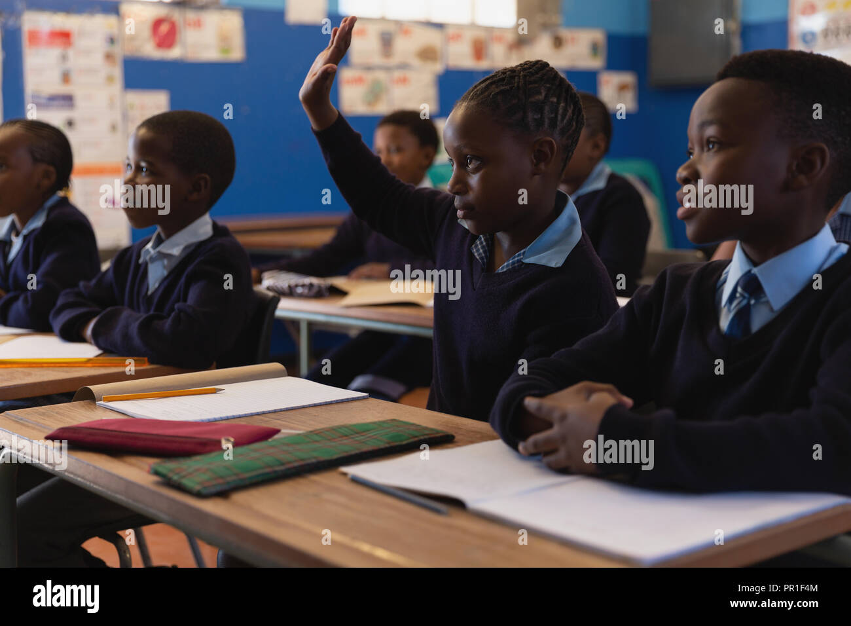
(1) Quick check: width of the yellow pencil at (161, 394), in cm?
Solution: Approximately 0.7cm.
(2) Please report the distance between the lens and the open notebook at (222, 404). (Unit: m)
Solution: The depth is 1.603m.
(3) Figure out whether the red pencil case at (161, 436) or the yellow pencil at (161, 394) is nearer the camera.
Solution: The red pencil case is in front.
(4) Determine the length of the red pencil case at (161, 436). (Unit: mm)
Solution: It comes to about 227mm.
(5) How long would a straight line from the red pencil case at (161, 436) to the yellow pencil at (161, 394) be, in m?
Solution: Just about 0.251m.
